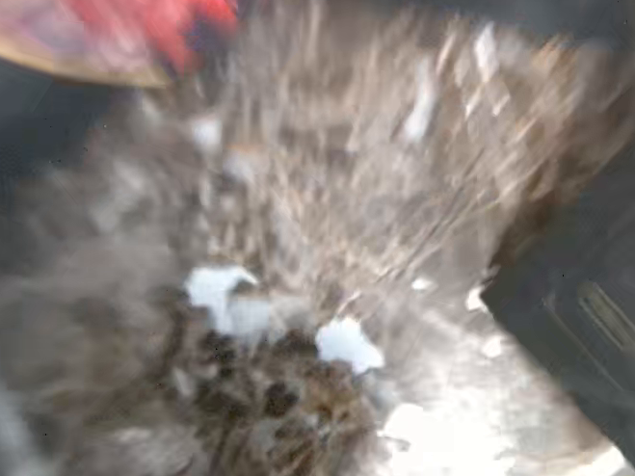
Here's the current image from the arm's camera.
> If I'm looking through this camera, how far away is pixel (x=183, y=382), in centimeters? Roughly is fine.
Approximately 12 centimeters.
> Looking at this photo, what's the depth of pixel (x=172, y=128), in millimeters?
Approximately 119 millimeters.
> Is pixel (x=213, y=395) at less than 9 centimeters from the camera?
No.
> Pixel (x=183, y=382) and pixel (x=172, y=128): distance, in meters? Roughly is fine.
Approximately 0.04 meters.
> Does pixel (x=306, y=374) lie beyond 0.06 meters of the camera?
Yes.
